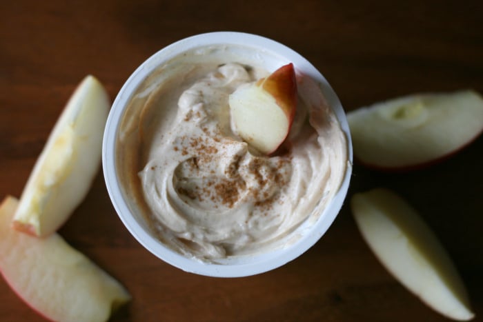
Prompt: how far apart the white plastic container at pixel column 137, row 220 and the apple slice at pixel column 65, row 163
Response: About 6.8 centimetres.

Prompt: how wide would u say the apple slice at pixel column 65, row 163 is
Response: About 2.6 centimetres.

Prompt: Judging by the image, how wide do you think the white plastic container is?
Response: About 9.3 centimetres.

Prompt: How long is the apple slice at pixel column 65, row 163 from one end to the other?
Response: About 7.4 centimetres.

